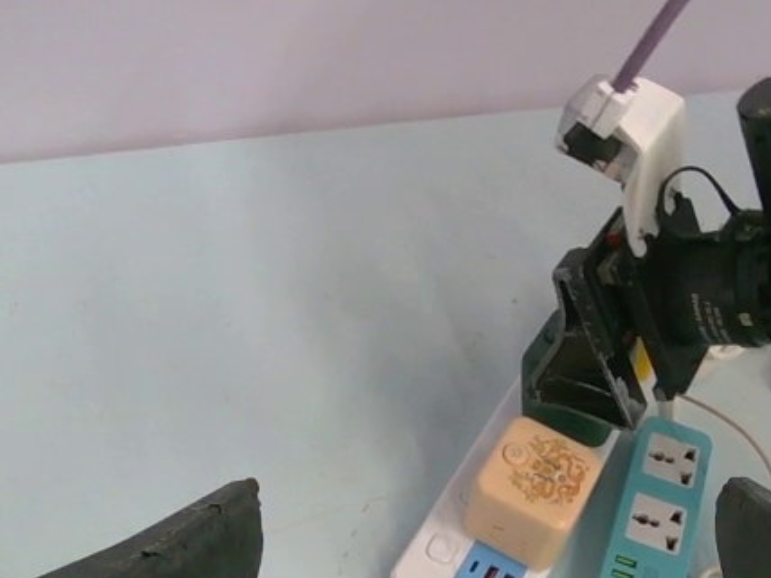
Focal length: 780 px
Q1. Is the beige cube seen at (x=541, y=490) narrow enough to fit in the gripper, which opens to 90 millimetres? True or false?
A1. True

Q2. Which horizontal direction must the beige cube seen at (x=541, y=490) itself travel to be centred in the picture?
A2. Left

